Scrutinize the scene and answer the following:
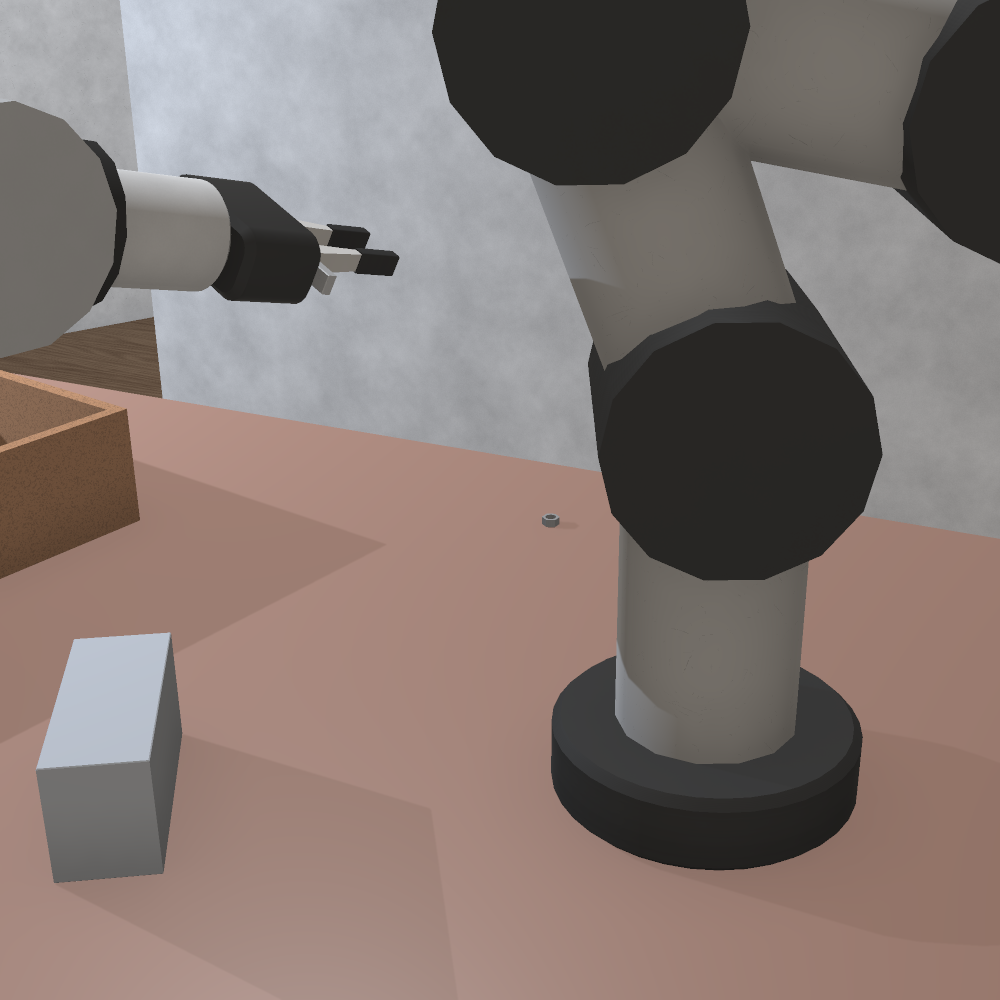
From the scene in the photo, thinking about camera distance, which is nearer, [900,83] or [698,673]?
[900,83]

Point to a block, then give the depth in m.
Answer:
[111, 759], 0.575 m

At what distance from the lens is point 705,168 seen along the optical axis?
0.51 meters

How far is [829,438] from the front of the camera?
1.729 feet

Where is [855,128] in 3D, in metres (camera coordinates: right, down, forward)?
(0.126, -0.132, 0.518)

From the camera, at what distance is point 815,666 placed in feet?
2.44

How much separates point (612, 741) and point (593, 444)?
0.78 metres

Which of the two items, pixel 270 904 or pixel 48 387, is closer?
pixel 270 904

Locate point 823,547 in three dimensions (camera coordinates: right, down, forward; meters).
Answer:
(0.121, 0.018, 0.544)

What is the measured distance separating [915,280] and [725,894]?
0.74 metres

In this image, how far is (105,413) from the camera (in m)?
0.89

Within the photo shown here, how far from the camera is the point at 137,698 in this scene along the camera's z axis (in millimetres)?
617

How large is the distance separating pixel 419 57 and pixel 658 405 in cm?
87.7

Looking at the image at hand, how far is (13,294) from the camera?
24.51 inches

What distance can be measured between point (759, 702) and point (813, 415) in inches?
5.28

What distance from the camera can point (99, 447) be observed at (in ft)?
2.90

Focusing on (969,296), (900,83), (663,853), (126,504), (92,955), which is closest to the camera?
(900,83)

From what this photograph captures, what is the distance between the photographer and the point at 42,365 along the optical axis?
140.95 inches
